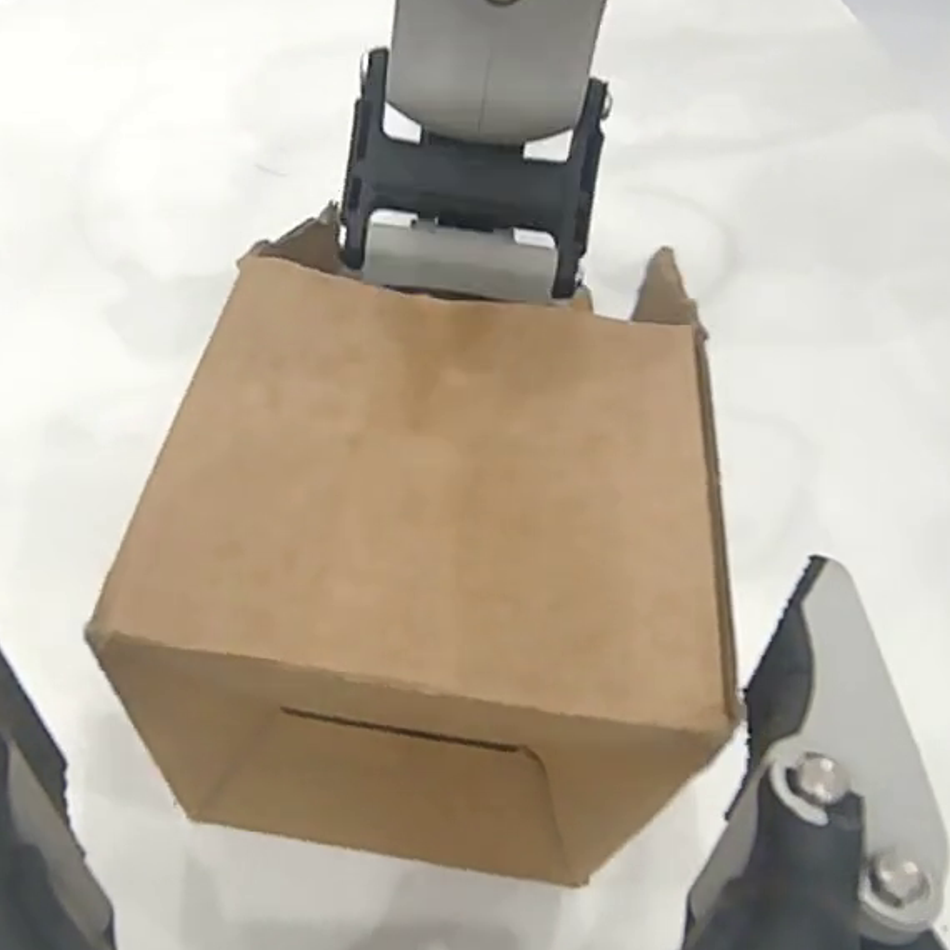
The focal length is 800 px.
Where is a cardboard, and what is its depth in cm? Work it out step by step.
Location: (414, 600)
Endpoints: (133, 514), (726, 579)
Span in pixels = √((726 - 133)² + (579 - 514)²) = 597 px
True span ≈ 7.7 cm
Depth = focal length · true span / span in pixels = 800 · 7.7 / 597 = 10.3 cm
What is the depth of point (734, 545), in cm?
21.2
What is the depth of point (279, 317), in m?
0.13
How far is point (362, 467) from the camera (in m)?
0.11
